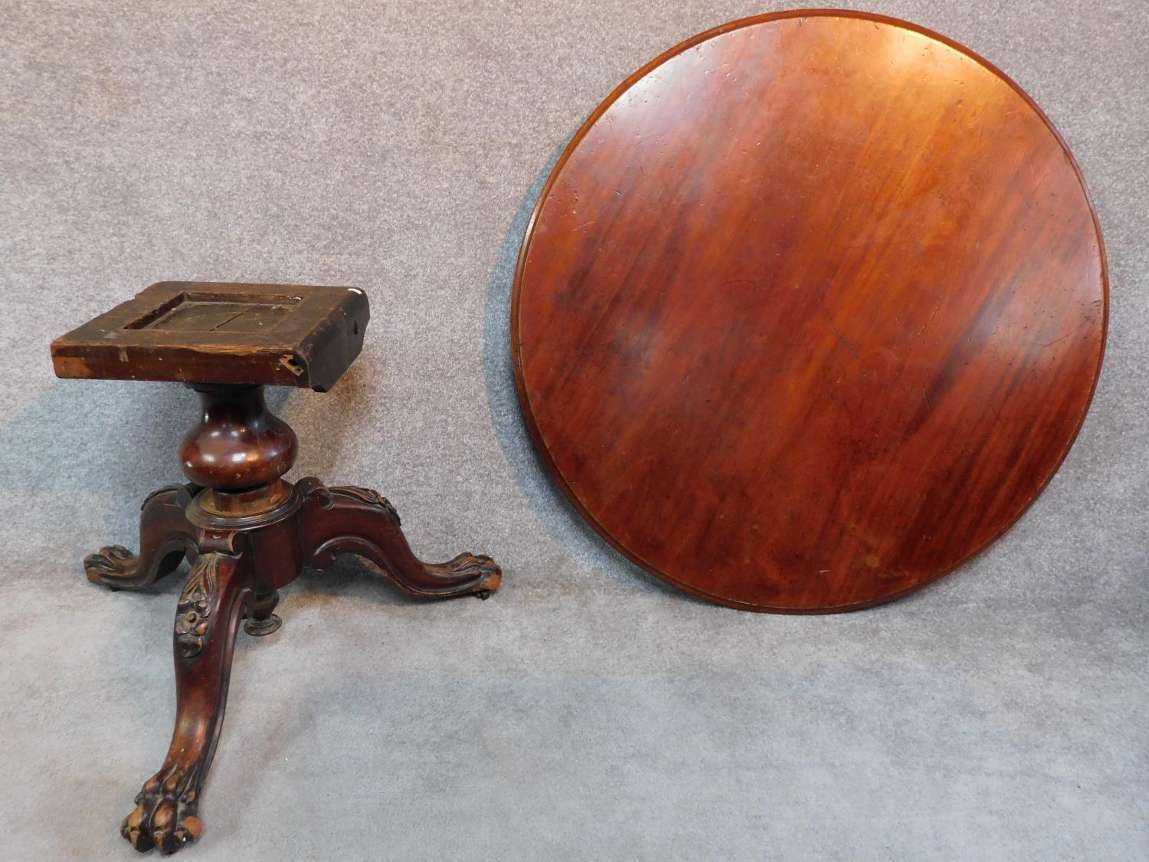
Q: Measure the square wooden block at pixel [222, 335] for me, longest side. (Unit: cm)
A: 45.1 centimeters.
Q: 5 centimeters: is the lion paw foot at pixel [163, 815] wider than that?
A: Yes.
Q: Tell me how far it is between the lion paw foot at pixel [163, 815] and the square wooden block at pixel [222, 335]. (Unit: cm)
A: 66.9 centimeters.
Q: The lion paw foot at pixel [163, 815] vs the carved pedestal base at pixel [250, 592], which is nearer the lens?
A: The lion paw foot.
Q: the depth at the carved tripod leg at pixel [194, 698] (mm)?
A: 1725 millimeters.
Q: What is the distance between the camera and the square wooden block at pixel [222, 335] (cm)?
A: 167.5 centimeters.
